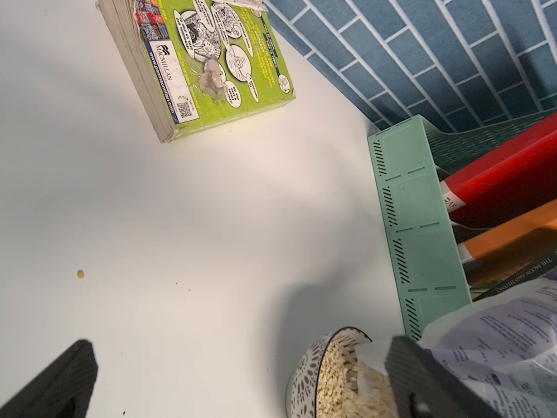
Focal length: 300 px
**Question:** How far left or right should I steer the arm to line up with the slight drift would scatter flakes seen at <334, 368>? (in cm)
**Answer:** right 7.7 cm

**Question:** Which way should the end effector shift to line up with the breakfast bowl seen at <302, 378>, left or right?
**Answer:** right

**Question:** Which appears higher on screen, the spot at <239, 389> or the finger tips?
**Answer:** the finger tips

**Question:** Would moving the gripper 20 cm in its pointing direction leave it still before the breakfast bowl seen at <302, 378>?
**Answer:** no

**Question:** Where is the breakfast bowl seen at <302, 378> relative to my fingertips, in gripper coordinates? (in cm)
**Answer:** right 4.9 cm, down 16.3 cm, forward 8.6 cm

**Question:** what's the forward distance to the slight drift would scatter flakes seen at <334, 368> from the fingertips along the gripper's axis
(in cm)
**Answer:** ~9.3 cm

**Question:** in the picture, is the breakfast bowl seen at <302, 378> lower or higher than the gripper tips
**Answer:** lower

